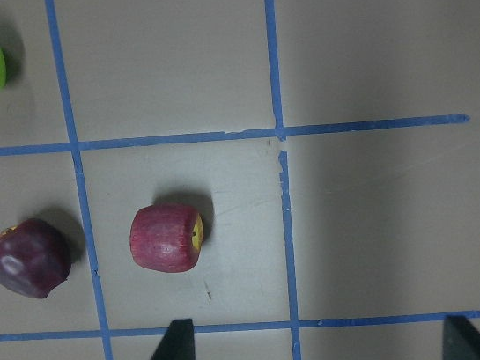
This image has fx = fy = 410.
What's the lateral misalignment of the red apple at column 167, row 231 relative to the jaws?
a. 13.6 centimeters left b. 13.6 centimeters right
a
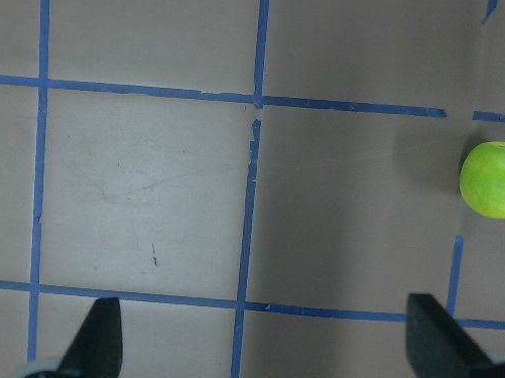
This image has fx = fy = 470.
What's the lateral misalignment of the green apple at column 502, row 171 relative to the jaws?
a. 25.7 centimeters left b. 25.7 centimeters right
b
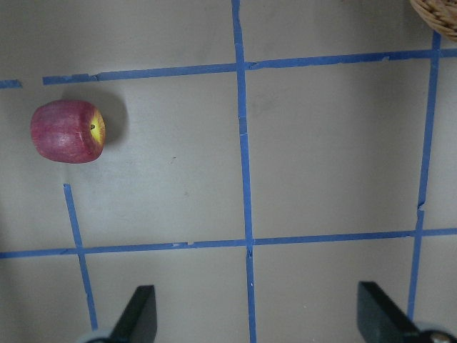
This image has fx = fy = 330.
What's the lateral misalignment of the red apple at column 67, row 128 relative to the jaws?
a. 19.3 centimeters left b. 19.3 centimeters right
a
